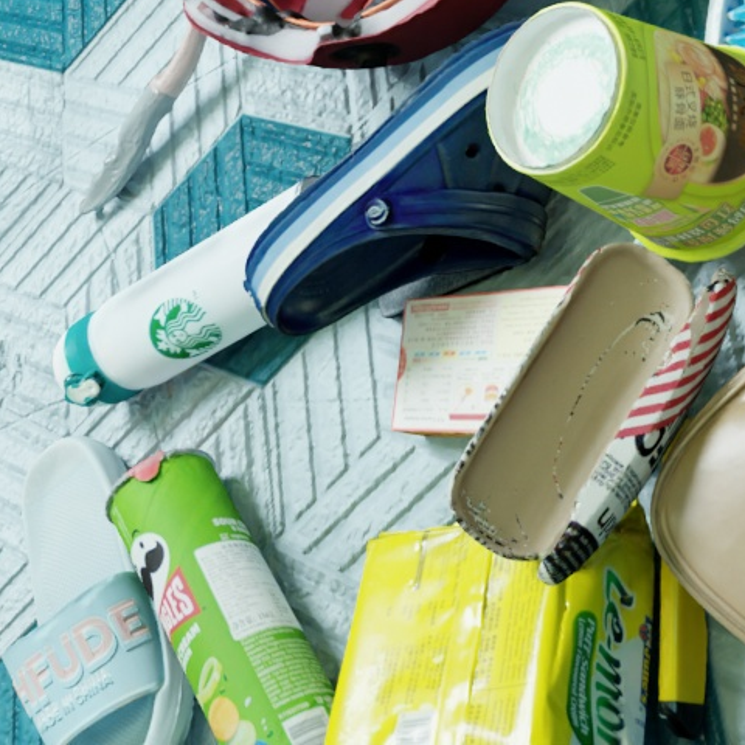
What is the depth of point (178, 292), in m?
0.857
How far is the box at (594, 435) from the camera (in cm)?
65.3
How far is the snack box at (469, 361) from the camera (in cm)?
75.7
